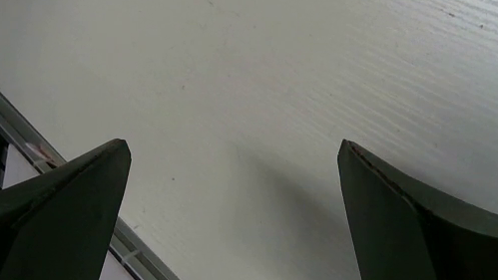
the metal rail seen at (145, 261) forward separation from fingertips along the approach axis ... 20mm
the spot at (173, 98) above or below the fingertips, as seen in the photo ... above
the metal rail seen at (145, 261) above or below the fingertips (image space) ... below
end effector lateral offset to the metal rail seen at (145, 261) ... left: 79mm
